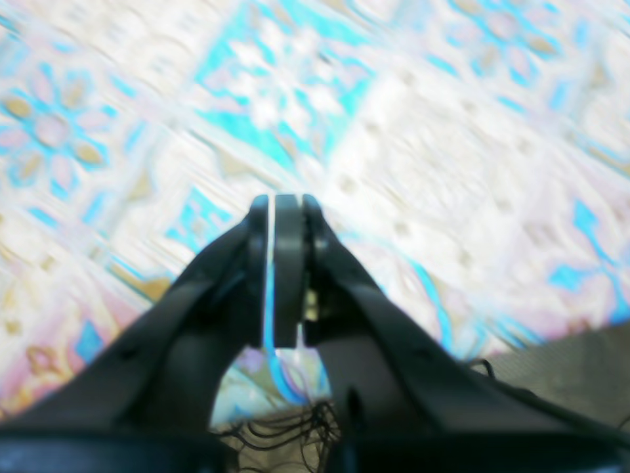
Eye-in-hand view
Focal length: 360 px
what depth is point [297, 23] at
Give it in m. Approx. 0.195 m.
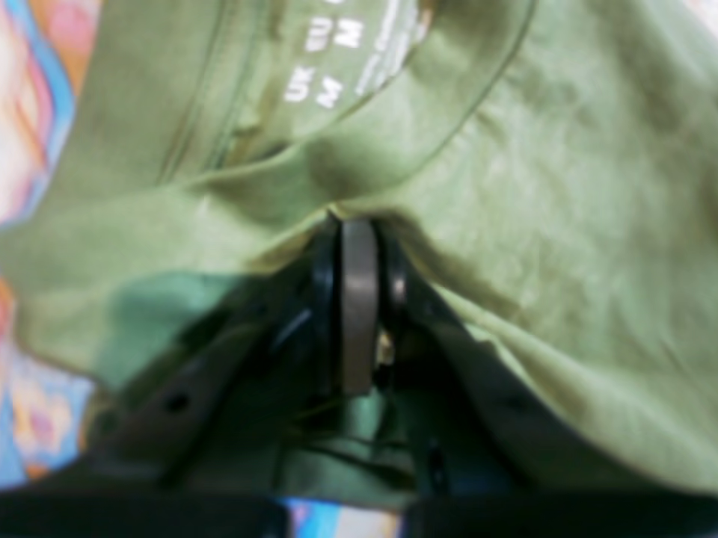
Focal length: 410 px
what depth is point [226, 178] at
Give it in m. Approx. 0.105 m.
